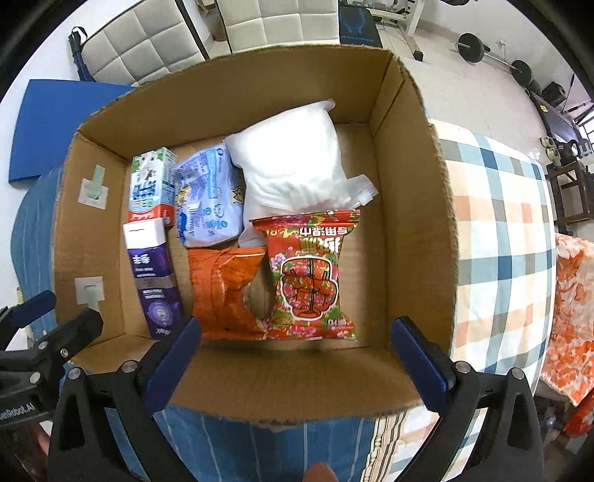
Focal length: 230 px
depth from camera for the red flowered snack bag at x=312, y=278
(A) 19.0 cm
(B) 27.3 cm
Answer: A
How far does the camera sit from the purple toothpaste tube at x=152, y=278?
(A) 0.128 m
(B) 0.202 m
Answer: B
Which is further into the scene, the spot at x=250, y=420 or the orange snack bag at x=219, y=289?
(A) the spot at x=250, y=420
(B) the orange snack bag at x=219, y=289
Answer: B
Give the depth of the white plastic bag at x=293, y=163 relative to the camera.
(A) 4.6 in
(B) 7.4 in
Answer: B
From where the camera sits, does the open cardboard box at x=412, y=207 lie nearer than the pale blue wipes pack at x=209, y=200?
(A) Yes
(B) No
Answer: A
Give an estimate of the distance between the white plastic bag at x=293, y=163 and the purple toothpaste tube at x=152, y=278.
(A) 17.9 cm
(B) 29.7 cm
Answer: A
